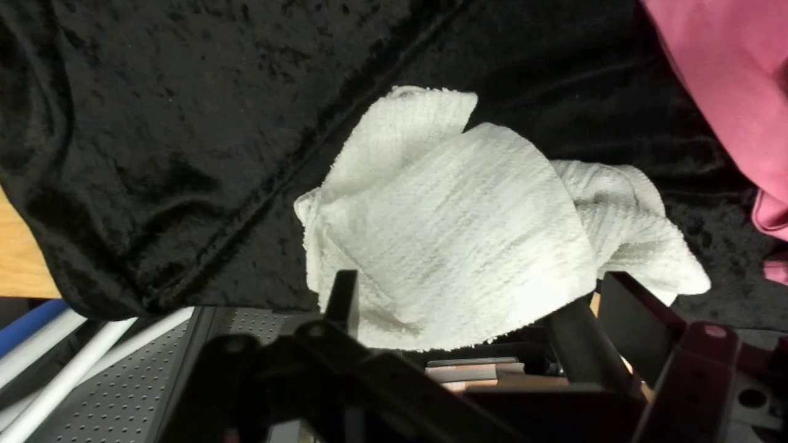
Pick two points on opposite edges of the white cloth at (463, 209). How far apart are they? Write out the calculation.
True size ≈ 18.8 cm
Endpoints: (304, 243), (641, 173)
Size in the image = √((641 - 304)² + (243 - 173)²) = 344 px
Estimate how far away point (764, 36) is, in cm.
21.8
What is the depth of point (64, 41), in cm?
22.2
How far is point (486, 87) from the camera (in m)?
0.240
